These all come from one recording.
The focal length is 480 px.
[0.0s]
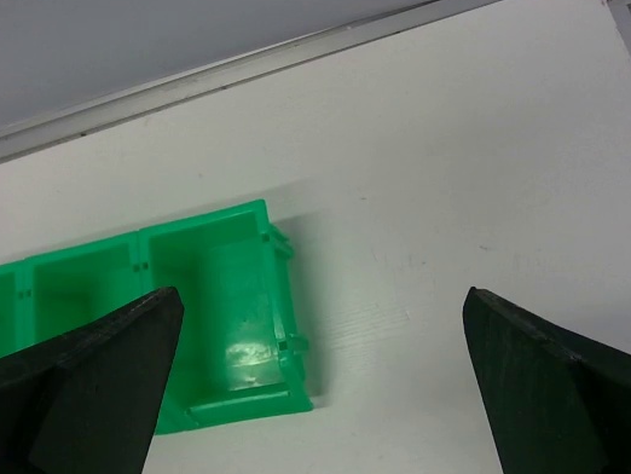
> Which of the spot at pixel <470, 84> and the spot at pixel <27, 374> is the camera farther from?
the spot at pixel <470, 84>
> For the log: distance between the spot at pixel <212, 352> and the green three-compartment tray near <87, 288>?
0.152 m
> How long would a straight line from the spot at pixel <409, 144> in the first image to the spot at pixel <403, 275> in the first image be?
0.128 m
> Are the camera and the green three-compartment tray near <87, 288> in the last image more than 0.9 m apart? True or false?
false
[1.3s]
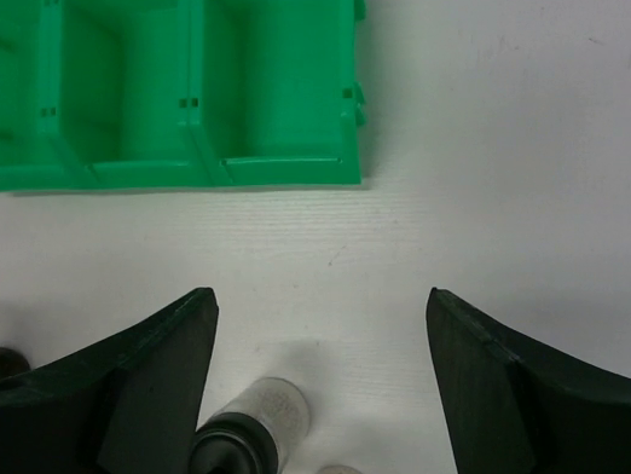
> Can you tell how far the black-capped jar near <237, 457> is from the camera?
0.295 m
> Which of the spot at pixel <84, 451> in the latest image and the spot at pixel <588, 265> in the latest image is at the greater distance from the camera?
the spot at pixel <588, 265> in the latest image
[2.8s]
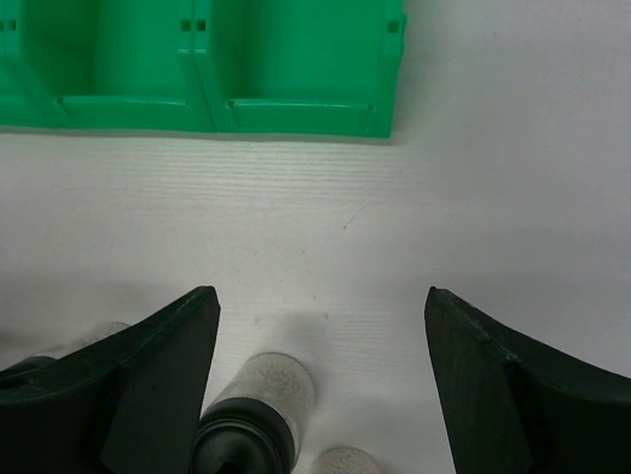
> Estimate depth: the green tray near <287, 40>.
0.346 m
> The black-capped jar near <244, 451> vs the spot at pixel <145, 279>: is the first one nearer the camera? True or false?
true
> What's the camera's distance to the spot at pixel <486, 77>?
0.332 m
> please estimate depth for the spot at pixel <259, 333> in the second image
0.411 m
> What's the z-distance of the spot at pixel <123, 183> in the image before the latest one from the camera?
0.410 m
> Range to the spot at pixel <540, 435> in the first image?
0.095 m
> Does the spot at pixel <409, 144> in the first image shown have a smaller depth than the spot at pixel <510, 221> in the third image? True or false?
false
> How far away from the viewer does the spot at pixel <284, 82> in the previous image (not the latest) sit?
0.408 m
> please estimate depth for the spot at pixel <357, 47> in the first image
0.498 m
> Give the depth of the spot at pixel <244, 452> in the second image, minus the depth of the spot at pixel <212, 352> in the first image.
-0.168 m
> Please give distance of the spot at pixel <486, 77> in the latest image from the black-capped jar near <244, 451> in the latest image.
0.286 m
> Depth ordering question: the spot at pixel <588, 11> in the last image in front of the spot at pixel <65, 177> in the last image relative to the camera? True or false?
true
